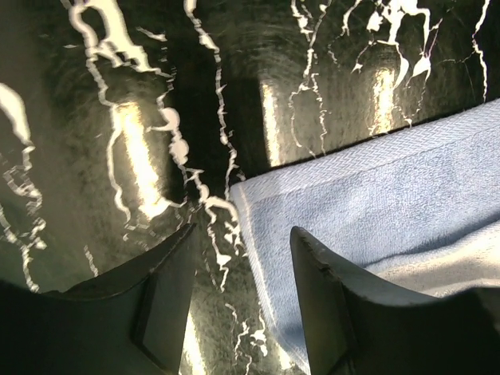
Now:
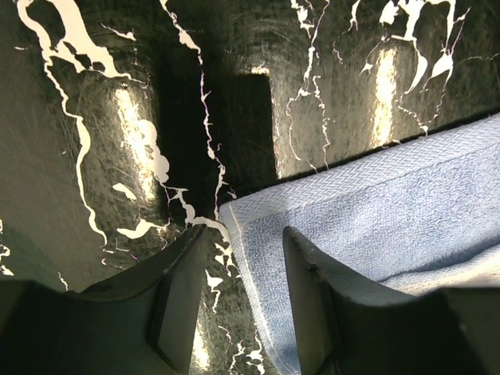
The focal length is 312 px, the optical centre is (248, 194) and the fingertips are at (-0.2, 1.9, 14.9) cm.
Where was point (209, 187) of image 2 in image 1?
[221, 170]
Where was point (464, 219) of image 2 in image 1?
[447, 203]
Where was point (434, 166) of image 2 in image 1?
[418, 154]
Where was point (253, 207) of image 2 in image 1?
[259, 187]
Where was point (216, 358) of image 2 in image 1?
[223, 337]
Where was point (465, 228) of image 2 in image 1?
[448, 212]
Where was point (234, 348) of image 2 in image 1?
[240, 327]
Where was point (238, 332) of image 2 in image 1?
[244, 311]
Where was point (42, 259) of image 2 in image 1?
[72, 233]
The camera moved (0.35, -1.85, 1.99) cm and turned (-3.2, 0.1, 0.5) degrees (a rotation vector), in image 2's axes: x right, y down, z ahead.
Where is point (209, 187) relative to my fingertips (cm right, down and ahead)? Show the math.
In image 1: (221, 170)
Lens distortion: small
With the camera's turn undone = (221, 170) rotated by (3.2, -0.1, -0.5) degrees = (220, 153)
Shift in y = 153 - 187 = -34 px
Pixels from centre = 153 - 194 = -41 px
Depth = (focal length * move down - pixels from centre * move ahead) / shift = (312 * (-1.85) - (-41) * 1.99) / (-34) = (-577.2 - (-81.59)) / (-34) = -495.61 / (-34) = 14.6 cm
Right of the camera = (x - centre x) * depth / focal length = (209 - 248) * 14.6 / 312 = -1.8 cm
Down from the camera = (y - centre y) * depth / focal length = (187 - 194) * 14.6 / 312 = -0.3 cm
From the fingertips = (right, down, depth) - fingertips = (-1.8, -0.3, 14.6) - (-0.2, 1.9, 14.9) = (-1.6, -2.2, -0.3) cm
Would closing now pinch that exact spot? maybe
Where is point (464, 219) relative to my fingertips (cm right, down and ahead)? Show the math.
In image 1: (447, 203)
Lens distortion: small
With the camera's turn undone = (447, 203) rotated by (3.2, -0.1, -0.5) degrees = (446, 184)
Shift in y = 184 - 219 = -35 px
Pixels from centre = 184 - 194 = -10 px
Depth = (focal length * move down - pixels from centre * move ahead) / shift = (312 * (-1.85) - (-10) * 1.99) / (-35) = (-577.2 - (-19.9)) / (-35) = -557.3 / (-35) = 15.9 cm
Right of the camera: about 11.2 cm
Down from the camera: about 1.3 cm
From the fingertips = (right, down, depth) - fingertips = (11.2, 1.3, 15.9) - (-0.2, 1.9, 14.9) = (11.4, -0.6, 1.0) cm
Would closing now pinch that exact spot? no
